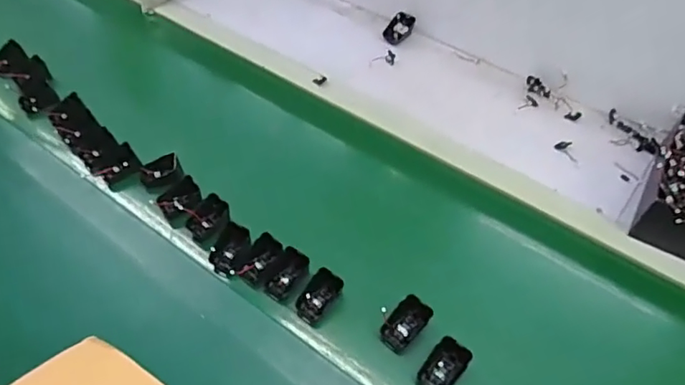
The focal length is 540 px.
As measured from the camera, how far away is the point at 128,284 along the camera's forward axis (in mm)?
751

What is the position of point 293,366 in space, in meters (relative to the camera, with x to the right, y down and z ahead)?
(-0.066, 0.227, 0.685)

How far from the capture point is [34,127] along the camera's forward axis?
93.8 centimetres

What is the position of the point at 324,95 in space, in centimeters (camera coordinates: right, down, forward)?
(-3.7, -18.2, 102.7)

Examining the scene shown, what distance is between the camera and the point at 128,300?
2.424 feet

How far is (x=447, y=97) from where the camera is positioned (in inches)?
42.43

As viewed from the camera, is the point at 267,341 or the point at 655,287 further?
the point at 655,287

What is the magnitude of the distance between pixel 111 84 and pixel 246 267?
0.57m

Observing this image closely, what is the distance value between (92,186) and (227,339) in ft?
1.19

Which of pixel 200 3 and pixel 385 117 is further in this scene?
pixel 200 3

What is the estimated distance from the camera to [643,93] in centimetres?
94.1

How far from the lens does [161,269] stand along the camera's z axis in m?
0.77

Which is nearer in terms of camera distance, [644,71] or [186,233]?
[186,233]

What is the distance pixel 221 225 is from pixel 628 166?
2.256 ft

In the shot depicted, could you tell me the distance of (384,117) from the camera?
0.98m

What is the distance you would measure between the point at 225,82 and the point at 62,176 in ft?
1.18

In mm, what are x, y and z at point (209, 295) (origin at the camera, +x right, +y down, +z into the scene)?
(-192, 148, 753)

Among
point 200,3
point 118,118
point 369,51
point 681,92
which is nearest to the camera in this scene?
point 681,92

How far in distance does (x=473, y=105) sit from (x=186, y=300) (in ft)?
2.14

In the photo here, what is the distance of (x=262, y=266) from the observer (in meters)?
0.78

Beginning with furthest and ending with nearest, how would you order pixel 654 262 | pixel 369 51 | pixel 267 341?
pixel 369 51 > pixel 654 262 > pixel 267 341

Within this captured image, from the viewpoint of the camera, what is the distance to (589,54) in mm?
1003

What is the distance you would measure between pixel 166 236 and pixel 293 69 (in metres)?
0.45
